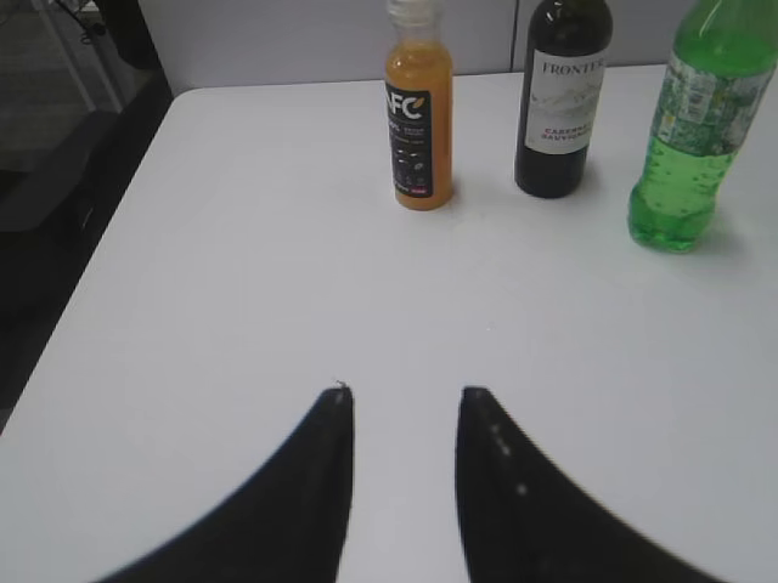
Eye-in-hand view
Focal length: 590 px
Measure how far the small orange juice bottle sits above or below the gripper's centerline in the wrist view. Up: 6.7 cm
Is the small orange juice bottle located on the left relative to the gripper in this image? No
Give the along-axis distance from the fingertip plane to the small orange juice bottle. 35.6 cm
